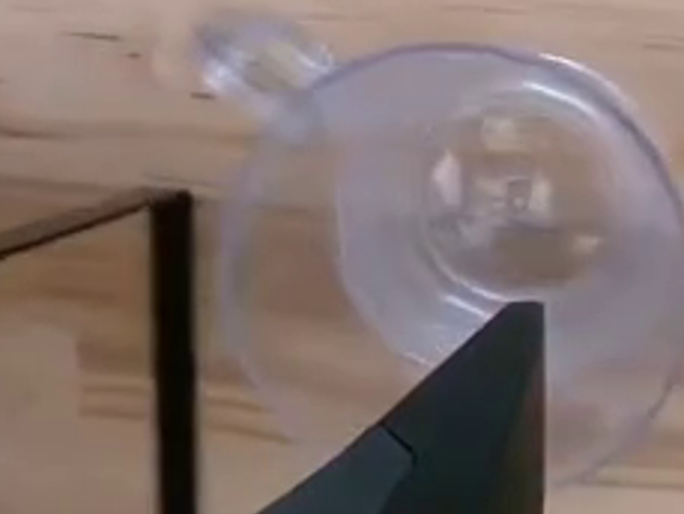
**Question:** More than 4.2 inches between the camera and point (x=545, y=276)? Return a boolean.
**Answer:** true

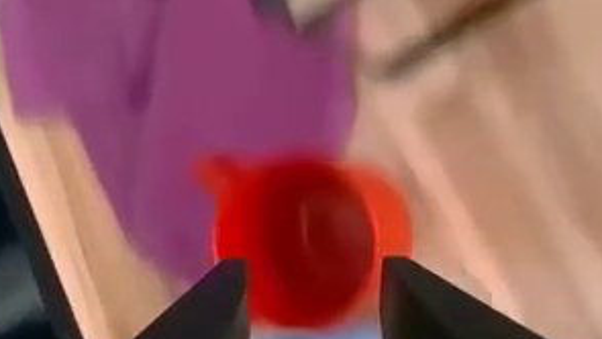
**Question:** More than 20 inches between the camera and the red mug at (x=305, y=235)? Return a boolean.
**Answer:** false

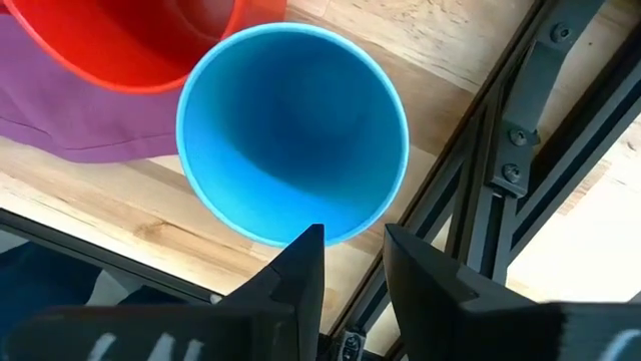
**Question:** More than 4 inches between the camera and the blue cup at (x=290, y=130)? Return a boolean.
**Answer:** true

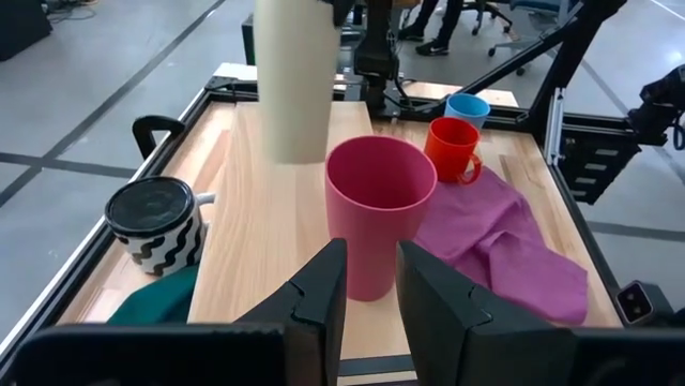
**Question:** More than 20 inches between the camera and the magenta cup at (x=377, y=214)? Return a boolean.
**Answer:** false

